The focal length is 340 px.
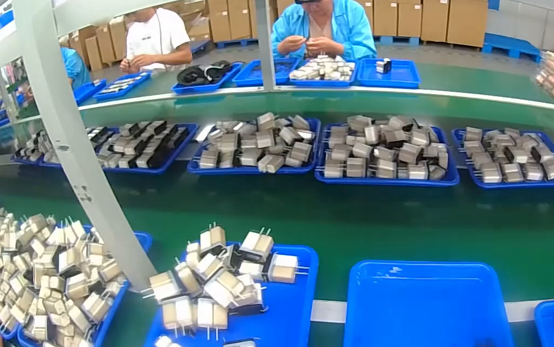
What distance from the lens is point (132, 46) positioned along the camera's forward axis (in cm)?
219.3

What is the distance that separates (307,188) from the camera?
0.784m

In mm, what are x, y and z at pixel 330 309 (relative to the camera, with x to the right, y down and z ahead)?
(76, 208, 476)

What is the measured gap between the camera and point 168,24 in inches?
80.14

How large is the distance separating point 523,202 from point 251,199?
0.680 metres

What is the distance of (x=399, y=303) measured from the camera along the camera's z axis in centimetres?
46.5

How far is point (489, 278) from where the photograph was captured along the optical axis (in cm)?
45.4

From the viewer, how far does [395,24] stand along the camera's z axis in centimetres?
510.9

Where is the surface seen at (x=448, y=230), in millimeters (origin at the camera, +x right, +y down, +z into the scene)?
(399, 134, 704)

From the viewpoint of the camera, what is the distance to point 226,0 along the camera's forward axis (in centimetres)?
548.0

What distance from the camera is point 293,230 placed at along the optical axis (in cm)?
82.6

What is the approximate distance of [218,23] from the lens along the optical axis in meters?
5.738

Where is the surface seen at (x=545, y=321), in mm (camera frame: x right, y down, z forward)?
(398, 228, 349)
